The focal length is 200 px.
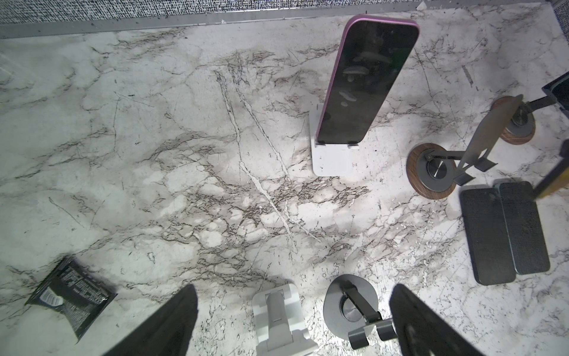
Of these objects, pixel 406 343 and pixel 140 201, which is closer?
pixel 406 343

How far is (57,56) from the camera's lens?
0.304m

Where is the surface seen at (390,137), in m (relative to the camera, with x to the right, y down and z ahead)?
(0.172, -0.074, 0.353)

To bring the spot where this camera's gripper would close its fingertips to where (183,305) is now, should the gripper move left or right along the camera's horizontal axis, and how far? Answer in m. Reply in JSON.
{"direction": "left", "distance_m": 0.040}

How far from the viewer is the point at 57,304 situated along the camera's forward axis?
23.5 centimetres

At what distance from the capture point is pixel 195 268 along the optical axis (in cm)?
27.9

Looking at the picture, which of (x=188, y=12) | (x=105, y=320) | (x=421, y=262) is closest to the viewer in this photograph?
(x=105, y=320)

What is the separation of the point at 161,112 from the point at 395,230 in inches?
16.20

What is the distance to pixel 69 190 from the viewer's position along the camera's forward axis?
27.6cm

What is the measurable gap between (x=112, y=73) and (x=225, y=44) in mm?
180

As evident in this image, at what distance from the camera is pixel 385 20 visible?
17.1 cm

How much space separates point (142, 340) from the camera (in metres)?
0.056

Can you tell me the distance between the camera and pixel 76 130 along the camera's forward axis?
29.0 centimetres

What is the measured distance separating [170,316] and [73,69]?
1.408ft

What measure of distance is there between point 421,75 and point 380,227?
28.7 cm

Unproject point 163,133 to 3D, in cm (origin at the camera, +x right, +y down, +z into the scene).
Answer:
(-19.9, -7.0, 30.4)

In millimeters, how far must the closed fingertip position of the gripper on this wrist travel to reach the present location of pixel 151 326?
55

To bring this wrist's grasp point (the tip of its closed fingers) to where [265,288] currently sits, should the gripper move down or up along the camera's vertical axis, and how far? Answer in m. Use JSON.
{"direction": "down", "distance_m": 0.092}

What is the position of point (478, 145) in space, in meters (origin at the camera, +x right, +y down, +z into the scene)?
(0.224, -0.042, 0.240)

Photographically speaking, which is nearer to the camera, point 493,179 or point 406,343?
point 406,343

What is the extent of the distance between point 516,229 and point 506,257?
53mm

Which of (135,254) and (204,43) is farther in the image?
(204,43)

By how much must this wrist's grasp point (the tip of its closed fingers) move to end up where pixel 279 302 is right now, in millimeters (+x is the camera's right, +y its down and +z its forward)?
(-17, 86, 149)

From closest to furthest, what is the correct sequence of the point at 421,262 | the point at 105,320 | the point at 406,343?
the point at 406,343, the point at 105,320, the point at 421,262

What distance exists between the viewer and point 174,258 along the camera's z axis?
278mm

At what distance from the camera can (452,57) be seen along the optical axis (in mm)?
400

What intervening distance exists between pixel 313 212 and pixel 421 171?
19.7 centimetres
